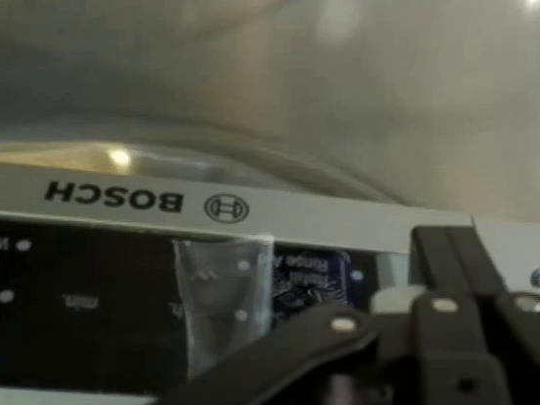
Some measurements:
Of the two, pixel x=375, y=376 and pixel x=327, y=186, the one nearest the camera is pixel x=375, y=376.
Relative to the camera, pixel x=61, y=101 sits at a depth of 26 cm.
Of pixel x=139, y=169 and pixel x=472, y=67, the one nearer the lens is pixel x=139, y=169.
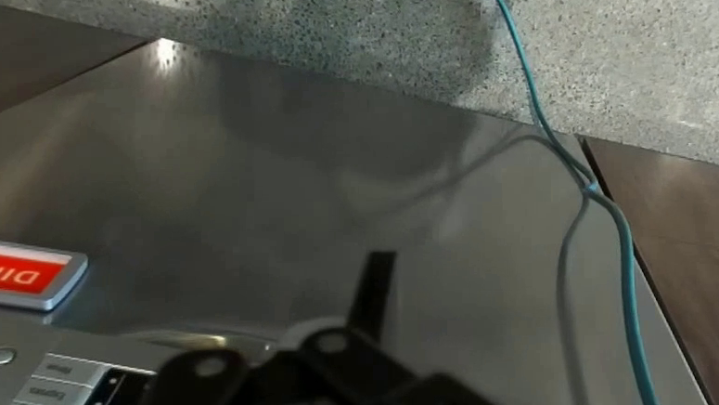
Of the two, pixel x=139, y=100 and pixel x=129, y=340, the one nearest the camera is pixel x=129, y=340.
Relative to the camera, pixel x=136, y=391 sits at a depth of 35 cm.
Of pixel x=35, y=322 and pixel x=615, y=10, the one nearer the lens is pixel x=35, y=322.
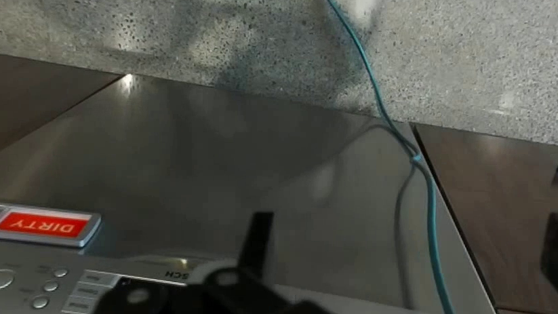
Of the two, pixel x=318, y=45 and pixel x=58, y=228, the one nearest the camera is pixel x=58, y=228.
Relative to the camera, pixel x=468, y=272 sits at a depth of 54 cm.
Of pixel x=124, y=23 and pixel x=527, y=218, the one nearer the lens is pixel x=527, y=218.
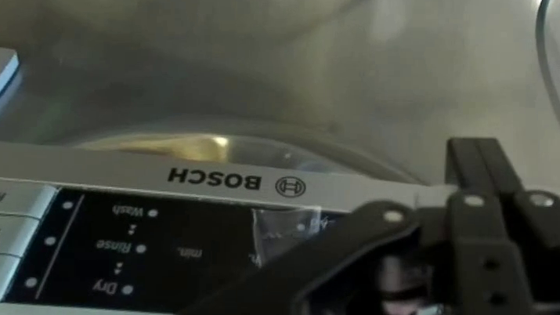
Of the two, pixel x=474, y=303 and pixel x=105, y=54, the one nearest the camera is pixel x=474, y=303.
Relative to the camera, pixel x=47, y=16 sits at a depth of 36 cm.
